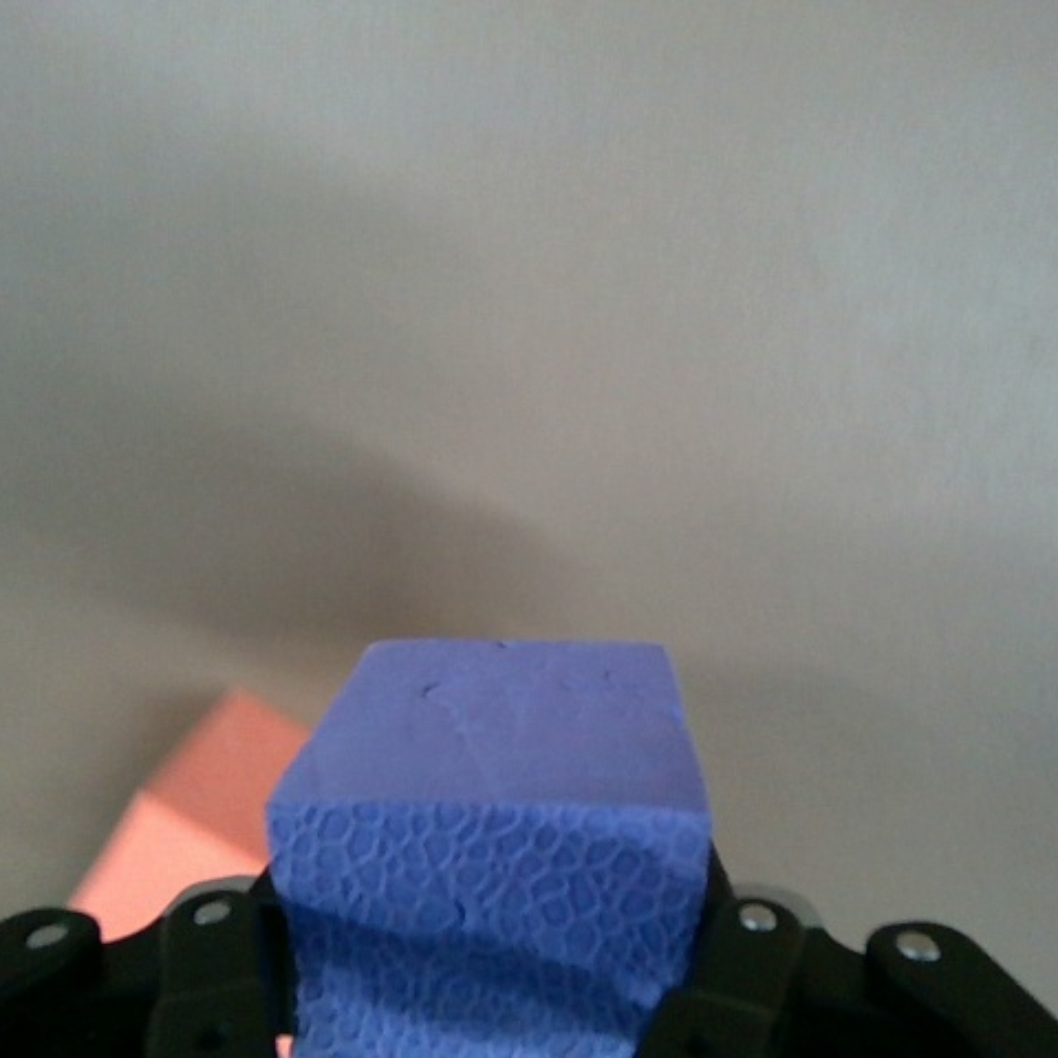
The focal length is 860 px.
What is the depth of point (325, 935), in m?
0.116
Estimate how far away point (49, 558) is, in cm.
27.7
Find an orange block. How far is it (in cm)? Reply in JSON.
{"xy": [190, 827], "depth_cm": 23.7}
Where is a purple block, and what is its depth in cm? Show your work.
Position in the image: (490, 825)
Edge pixels: (272, 848), (708, 848)
Span in pixels = 708 − 272 = 436 px
Actual span ≈ 5.8 cm
Depth = focal length × actual span / span in pixels = 860 × 5.8 / 436 = 11.4 cm
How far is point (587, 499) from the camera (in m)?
0.259
